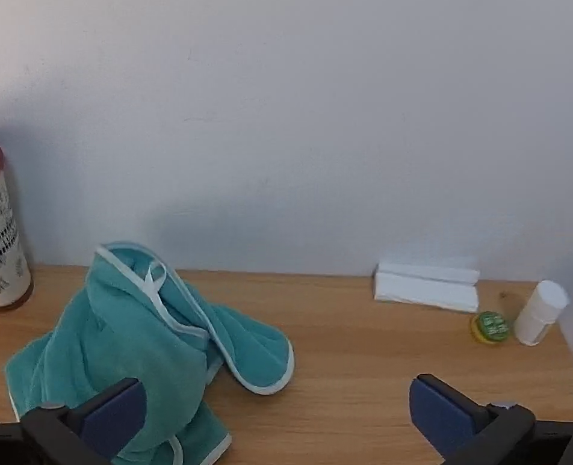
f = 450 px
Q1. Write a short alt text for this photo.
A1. A crumpled teal cloth with pale edging and a few small items rest on a wooden surface against a plain pale wall.

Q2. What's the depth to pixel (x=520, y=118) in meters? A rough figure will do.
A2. 0.36

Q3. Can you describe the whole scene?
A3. A wooden surface stands against a plain pale wall, with a crumpled teal cloth with light trim on the left and part of a white and red container at the left edge. On the right are a flat white folded item, a small round green and yellow object, and a small white cylinder. Two dark gripper fingers reach in from the bottom of the view.

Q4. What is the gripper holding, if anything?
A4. The gripper is open and has nothing held between its fingers.

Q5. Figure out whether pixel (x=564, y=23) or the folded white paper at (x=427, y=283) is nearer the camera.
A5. pixel (x=564, y=23)

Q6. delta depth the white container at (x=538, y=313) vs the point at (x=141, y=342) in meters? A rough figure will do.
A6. 0.09

